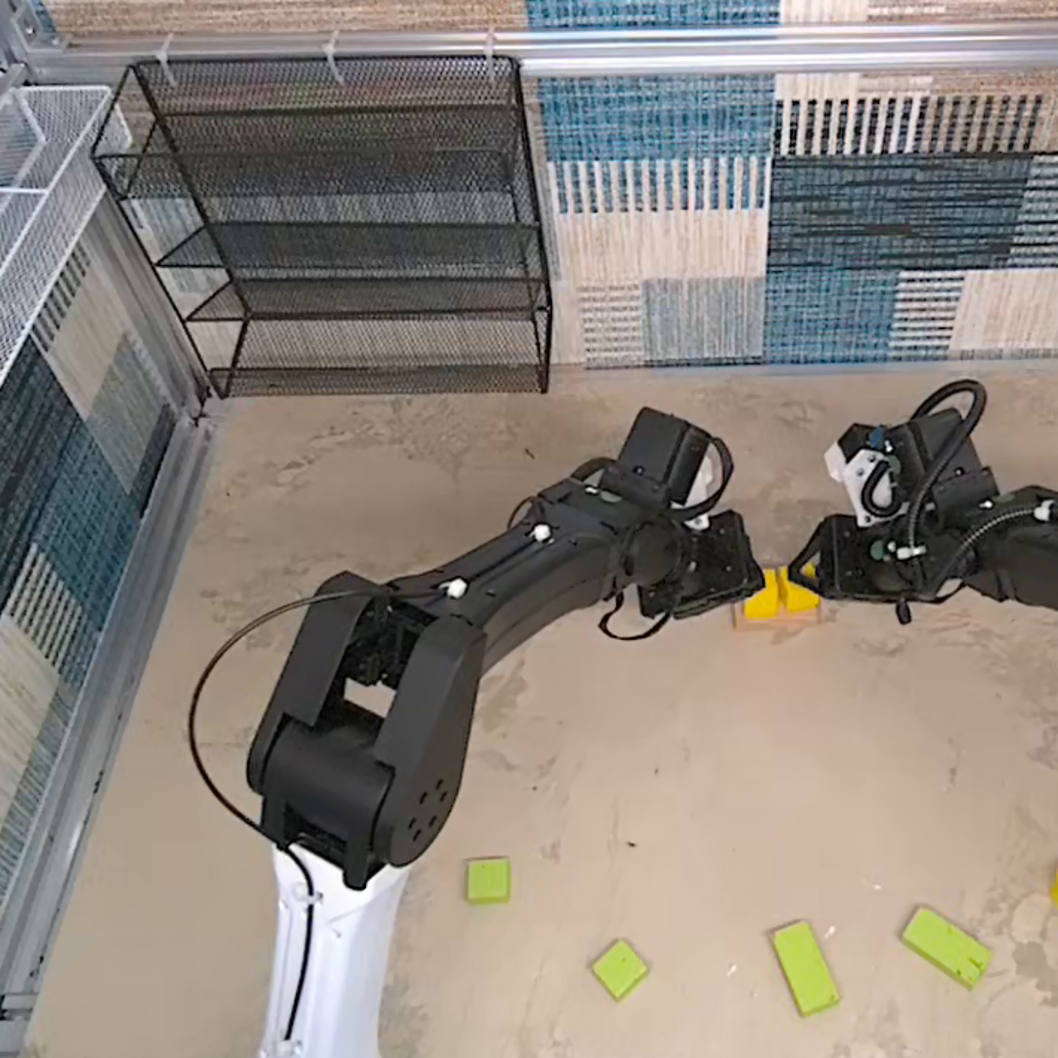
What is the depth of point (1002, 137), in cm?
106.1
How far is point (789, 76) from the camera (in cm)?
100.9
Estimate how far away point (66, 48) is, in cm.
93.6
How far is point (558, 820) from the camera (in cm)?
92.1
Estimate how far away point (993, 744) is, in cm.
95.6
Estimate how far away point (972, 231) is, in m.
1.141
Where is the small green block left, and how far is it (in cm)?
(488, 880), 87.3 cm
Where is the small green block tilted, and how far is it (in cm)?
(618, 969), 83.4 cm
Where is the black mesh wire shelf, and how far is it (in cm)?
(314, 225), 112.2 cm
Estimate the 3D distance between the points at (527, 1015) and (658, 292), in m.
0.702
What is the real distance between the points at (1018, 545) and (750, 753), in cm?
33.5
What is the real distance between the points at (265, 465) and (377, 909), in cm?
66.5
